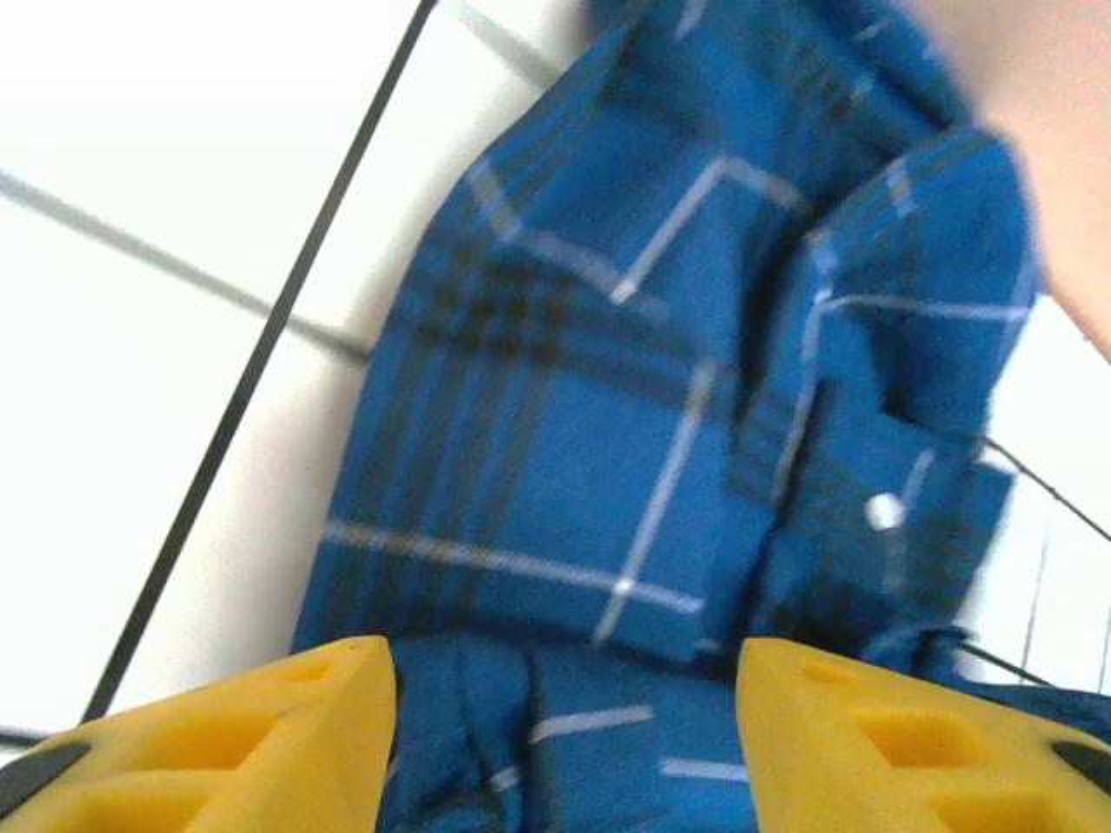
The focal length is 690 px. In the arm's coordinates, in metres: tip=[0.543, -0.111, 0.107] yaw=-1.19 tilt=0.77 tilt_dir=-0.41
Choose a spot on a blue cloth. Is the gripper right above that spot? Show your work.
Blue cloth: at (703, 325)
Spot straight below the gripper: (390, 592)
Error right in the picture ~ 0.069 m
Error up in the picture ~ 0.061 m
Picture right, in the arm's axes = (cos(yaw), sin(yaw)) = (cos(-1.19), sin(-1.19)) = (0.372, -0.928)
Picture up, in the arm's axes = (-sin(yaw), cos(yaw)) = (0.928, 0.372)
Move = error right * picture right + error up * picture up = 0.069 * (0.372, -0.928) + 0.061 * (0.928, 0.372) = (0.082, -0.041) m
New position = tip + move = (0.543, -0.111) + (0.082, -0.041) = (0.625, -0.152) m
Distance to move = sqrt(0.082**2 + (-0.041)**2) = 0.092 m
Lined up (within 0.02 m)? 0.092 >= 0.02, so no
